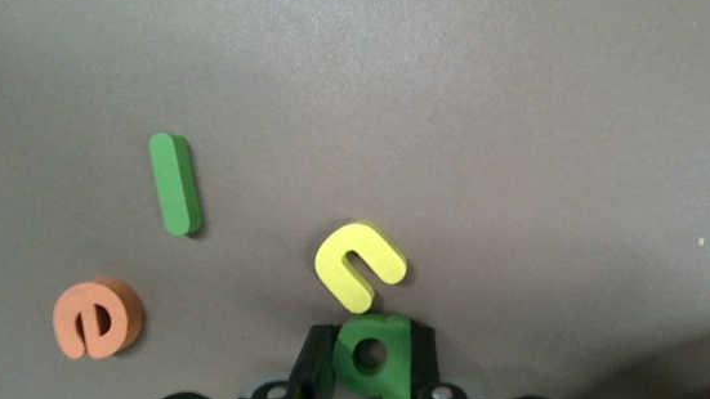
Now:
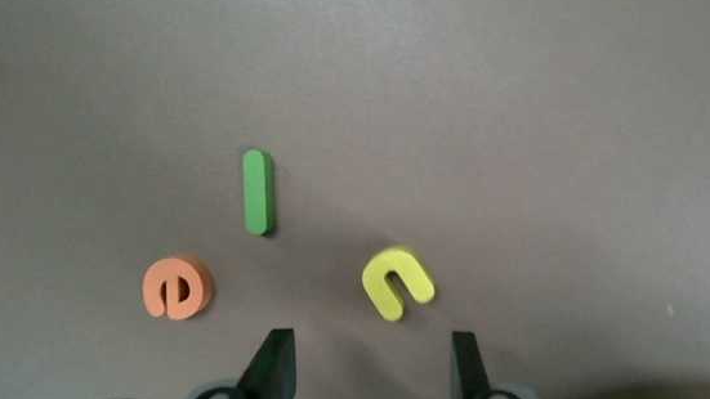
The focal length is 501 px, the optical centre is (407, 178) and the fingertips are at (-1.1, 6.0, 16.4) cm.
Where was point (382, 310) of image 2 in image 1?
[345, 302]
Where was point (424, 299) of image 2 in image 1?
[395, 279]
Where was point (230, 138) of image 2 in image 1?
[129, 126]
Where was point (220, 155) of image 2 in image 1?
[120, 148]
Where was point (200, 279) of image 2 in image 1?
[122, 303]
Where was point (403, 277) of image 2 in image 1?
[365, 256]
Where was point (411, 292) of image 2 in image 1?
[378, 273]
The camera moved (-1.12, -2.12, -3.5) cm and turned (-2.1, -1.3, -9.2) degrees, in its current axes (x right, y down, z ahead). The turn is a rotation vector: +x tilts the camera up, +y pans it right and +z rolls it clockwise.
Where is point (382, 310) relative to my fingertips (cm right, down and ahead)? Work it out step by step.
Same point in image 1: (345, 302)
Lens distortion: small
With the camera's turn undone = (345, 302) rotated by (2.1, 1.3, 9.2) degrees = (340, 272)
Disparity in x = 340 − 382 = -42 px
Pixels from centre = 340 − 407 = -67 px
Depth = (focal length × move right − pixels from centre × move ahead) ÷ disparity = (501 × (-1.12) − (-67) × (-3.5)) ÷ (-42) = (-561.12 − 234.5) ÷ (-42) = -795.62 ÷ (-42) = 18.9 cm
Right of the camera = (x − centre x) × depth ÷ focal length = (382 − 407) × 18.9 ÷ 501 = -0.9 cm
Down from the camera = (y − centre y) × depth ÷ focal length = (310 − 178) × 18.9 ÷ 501 = 5.0 cm
From the fingertips = (right, down, depth) − fingertips = (-0.9, 5.0, 18.9) − (-1.1, 6.0, 16.4) = (0.2, -1.0, 2.5) cm
Would the fingertips close on that exact spot? no
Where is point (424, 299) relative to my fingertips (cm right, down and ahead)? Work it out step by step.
Same point in image 1: (395, 279)
Lens distortion: small
With the camera's turn undone = (395, 279) rotated by (2.1, 1.3, 9.2) degrees = (392, 258)
Disparity in y = 258 − 299 = -41 px
Pixels from centre = 258 − 178 = 80 px
Depth = (focal length × move down − pixels from centre × move ahead) ÷ disparity = (501 × (-2.12) − 80 × (-3.5)) ÷ (-41) = (-1062.12 − (-280)) ÷ (-41) = -782.12 ÷ (-41) = 19.1 cm
Right of the camera = (x − centre x) × depth ÷ focal length = (424 − 407) × 19.1 ÷ 501 = 0.6 cm
Down from the camera = (y − centre y) × depth ÷ focal length = (299 − 178) × 19.1 ÷ 501 = 4.6 cm
From the fingertips = (right, down, depth) − fingertips = (0.6, 4.6, 19.1) − (-1.1, 6.0, 16.4) = (1.7, -1.4, 2.7) cm
Would the fingertips close on that exact spot? no
